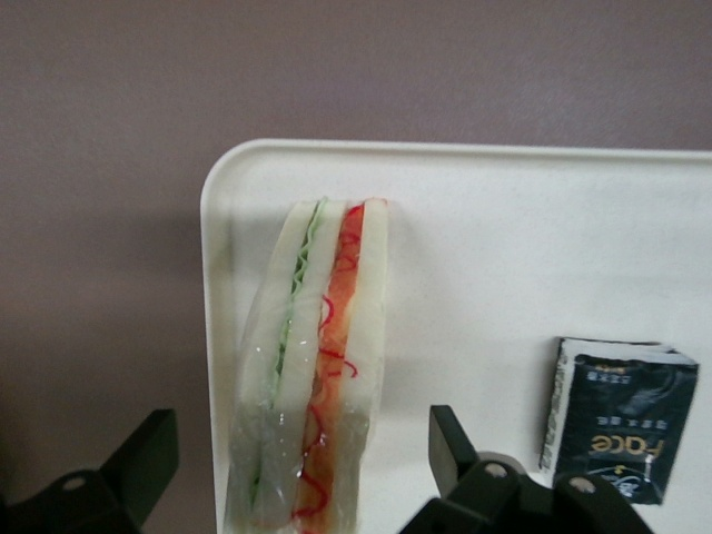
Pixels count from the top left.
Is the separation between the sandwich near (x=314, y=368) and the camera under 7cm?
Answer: no
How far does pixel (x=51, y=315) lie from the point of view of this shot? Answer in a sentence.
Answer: Looking through the camera, pixel (x=51, y=315) is about 24.9cm away.
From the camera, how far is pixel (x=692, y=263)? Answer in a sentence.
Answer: The distance from the camera to pixel (x=692, y=263) is 20.8cm.
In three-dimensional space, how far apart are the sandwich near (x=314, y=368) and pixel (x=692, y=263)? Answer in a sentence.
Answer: In the real scene, the sandwich near (x=314, y=368) and pixel (x=692, y=263) are separated by 19.2cm, point to point.
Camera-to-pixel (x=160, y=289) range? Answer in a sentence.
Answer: The distance between the lens and pixel (x=160, y=289) is 23.9cm.
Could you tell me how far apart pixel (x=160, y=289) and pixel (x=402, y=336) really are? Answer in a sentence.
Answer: In the real scene, pixel (x=160, y=289) and pixel (x=402, y=336) are separated by 13.6cm, point to point.
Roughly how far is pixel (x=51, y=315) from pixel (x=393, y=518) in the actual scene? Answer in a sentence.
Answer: A straight line from pixel (x=51, y=315) to pixel (x=393, y=518) would be 23.2cm long.
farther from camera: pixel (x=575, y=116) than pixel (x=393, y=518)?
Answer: no
